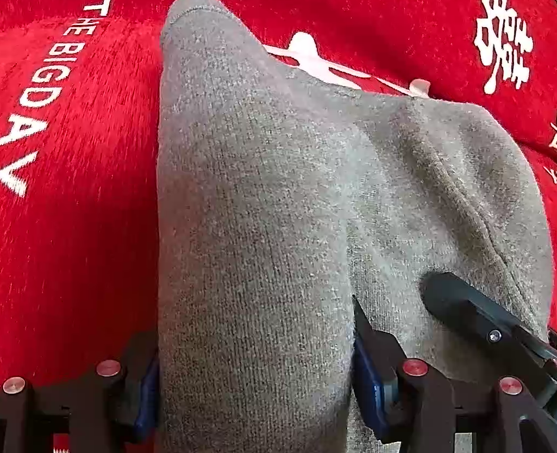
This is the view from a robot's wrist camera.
Q: Is the spot at (395, 30) farther from the camera than the grey garment at (259, 258), or is it the other way around? Answer in a sentence.
A: Between the spot at (395, 30) and the grey garment at (259, 258), the object deeper in the scene is the spot at (395, 30).
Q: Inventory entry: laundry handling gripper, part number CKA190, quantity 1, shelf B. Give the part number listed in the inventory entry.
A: CKA190
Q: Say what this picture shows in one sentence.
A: A robot gripper is at a piece of grey fabric lying on a red cloth printed with white lettering.
Q: depth check: the spot at (217, 32) beyond the spot at (336, 92)?
A: no
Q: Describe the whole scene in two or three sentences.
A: A soft grey piece of fabric lies bunched in folds over a bright red cloth. The red cloth has white printing on it, including English words and Chinese-style characters. Dark gripper parts with reddish round spots reach in along the bottom and right side of the view.
Q: Work out how far the spot at (27, 325) is from the camera's viewpoint. In cm, please. Answer in a sentence.
A: From the viewpoint of this photo, the spot at (27, 325) is 11.7cm away.
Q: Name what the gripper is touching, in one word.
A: Fabric
